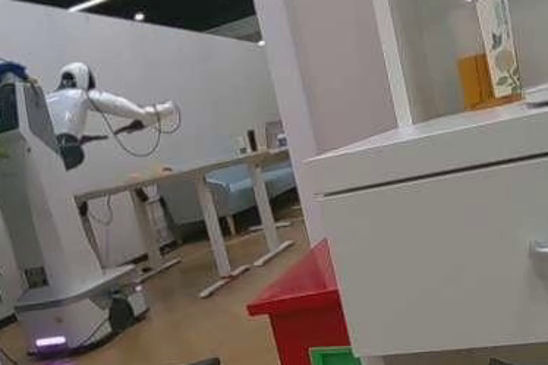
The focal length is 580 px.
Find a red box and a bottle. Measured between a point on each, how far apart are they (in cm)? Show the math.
Red box: at (302, 305), depth ≈ 65.7 cm
Bottle: at (488, 68), depth ≈ 65.6 cm
Difference in the image plane ≈ 34.3 cm
Depth difference = 65.7 - 65.6 = 0.1 cm
Total distance = sqrt(difference in the image plane^2 + depth difference^2) = sqrt(34.3^2 + 0.1^2) = 34.3 cm
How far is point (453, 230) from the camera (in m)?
0.367
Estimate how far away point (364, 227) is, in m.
0.383
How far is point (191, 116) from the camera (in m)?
5.504
